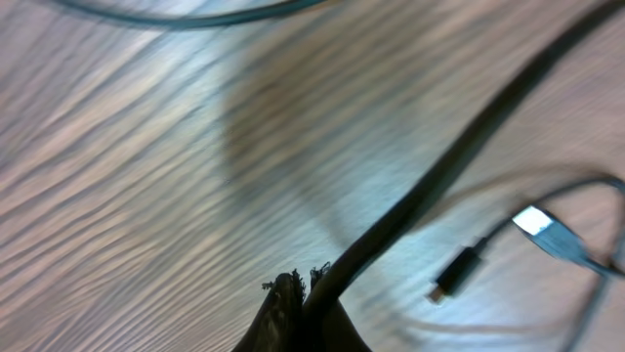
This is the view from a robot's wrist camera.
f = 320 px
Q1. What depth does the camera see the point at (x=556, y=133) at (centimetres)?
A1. It's about 14.1 centimetres away.

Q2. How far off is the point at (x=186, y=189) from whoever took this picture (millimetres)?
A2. It's about 142 millimetres away.

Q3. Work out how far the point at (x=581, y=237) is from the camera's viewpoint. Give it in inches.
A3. 6.6 inches from the camera.

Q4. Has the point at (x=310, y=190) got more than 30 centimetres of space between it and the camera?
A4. nope

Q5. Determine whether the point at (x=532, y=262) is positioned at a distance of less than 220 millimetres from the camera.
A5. yep

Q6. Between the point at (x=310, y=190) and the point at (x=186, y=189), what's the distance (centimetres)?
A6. Around 5.6 centimetres, point to point.

